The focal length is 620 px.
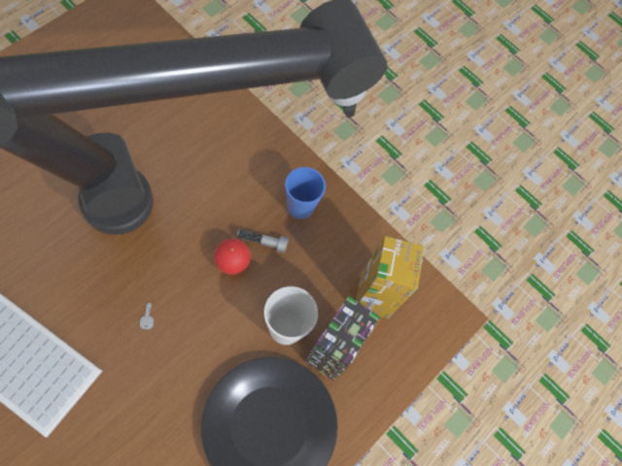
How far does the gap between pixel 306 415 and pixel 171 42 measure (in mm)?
636

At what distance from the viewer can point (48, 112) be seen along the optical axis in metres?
0.769

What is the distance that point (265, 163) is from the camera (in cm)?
122.1

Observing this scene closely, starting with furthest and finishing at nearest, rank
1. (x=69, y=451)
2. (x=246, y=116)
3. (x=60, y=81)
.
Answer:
(x=246, y=116) > (x=69, y=451) > (x=60, y=81)

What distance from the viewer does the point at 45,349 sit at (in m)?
1.032

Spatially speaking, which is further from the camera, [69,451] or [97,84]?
[69,451]

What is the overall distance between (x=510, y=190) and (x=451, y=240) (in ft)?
1.014

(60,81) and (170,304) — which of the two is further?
(170,304)

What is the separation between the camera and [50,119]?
0.847 metres

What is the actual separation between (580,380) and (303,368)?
4.236ft

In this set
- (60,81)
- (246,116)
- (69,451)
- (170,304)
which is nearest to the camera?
(60,81)

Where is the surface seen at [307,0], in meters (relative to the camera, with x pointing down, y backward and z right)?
(-0.912, -2.411, -0.013)

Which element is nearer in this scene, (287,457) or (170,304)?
(287,457)

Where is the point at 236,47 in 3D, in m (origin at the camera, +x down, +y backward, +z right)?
(-0.251, -0.828, -0.100)

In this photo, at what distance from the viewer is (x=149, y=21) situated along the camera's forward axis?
4.306 ft

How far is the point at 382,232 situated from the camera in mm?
1195

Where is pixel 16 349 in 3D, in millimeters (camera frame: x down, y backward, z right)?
(193, -1024, -491)

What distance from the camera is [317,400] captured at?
1051 mm

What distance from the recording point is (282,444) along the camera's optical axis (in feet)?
3.375

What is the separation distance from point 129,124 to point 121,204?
24.1 centimetres

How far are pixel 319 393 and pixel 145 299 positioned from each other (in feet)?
1.146

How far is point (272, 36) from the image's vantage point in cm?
85.2

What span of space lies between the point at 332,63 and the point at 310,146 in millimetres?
1301
